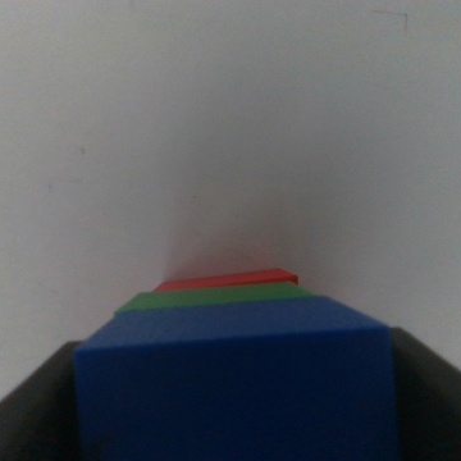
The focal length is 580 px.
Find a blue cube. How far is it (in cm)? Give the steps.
Location: (241, 382)
Opposite edges: (76, 379), (392, 379)
Span in pixels = 392 - 76 = 316 px
Physical span: about 5.6 cm
Distance from the camera = focal length * physical span / span in pixels = 580 * 5.6 / 316 = 10.3 cm
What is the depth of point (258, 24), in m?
0.24
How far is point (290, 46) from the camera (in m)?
0.24
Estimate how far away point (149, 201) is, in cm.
24.2
